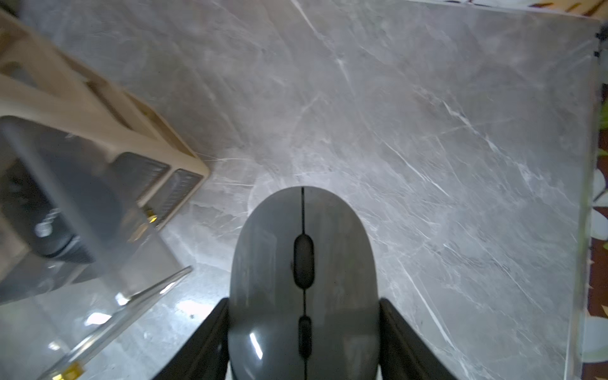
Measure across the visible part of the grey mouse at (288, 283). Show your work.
Physical size ≈ 5.6 cm
Edges: (230, 283), (376, 283)
Size in the image = 376 - 230 = 146 px
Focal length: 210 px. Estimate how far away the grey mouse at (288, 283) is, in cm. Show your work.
Distance = focal length * physical size / size in the image = 210 * 5.6 / 146 = 8.1 cm
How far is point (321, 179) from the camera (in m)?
0.330
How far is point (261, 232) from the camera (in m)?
0.081
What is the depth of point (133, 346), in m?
0.328
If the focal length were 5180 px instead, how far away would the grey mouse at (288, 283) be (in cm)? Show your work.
Distance = focal length * physical size / size in the image = 5180 * 5.6 / 146 = 198.7 cm
